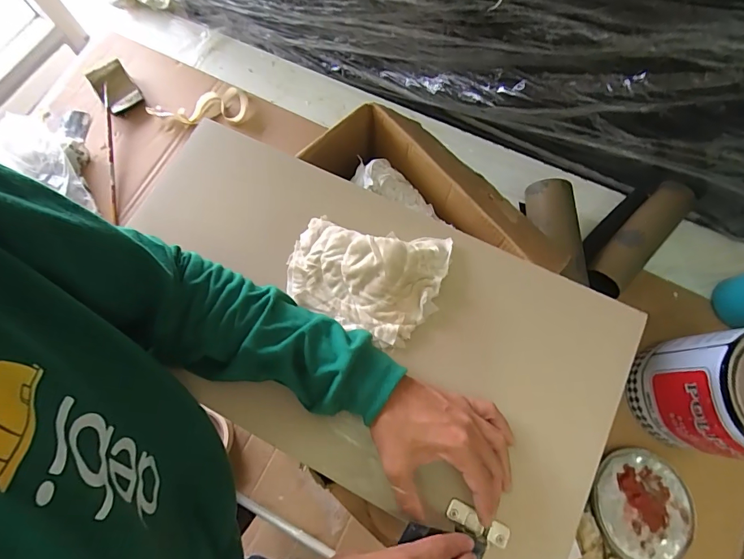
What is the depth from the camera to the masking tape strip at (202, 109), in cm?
79.6
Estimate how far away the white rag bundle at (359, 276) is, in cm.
45.9
